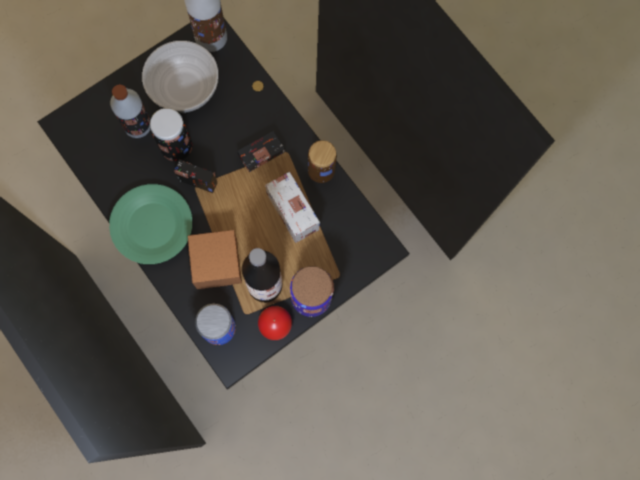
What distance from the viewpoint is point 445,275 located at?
2741mm

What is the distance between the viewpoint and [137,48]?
291.6 centimetres

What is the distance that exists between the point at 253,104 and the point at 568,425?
60.98 inches

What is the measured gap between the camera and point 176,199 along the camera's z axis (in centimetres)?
178.6

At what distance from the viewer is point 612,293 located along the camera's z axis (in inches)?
107.80

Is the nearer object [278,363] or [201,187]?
[201,187]

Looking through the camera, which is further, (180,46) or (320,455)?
(320,455)

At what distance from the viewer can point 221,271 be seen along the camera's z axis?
168.4cm

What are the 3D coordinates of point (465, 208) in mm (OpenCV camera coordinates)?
(420, -91, 2304)

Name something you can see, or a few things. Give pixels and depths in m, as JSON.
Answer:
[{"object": "box", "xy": [214, 259], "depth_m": 1.689}]

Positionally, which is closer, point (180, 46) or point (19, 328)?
point (19, 328)

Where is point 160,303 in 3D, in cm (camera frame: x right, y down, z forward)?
(-53.9, 21.4, 269.9)

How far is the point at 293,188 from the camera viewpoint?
1737mm

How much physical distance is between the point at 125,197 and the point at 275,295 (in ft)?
1.33

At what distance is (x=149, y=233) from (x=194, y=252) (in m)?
0.15

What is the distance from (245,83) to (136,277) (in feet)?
3.54

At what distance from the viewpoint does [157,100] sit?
182.3cm

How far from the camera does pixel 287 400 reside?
263.2cm
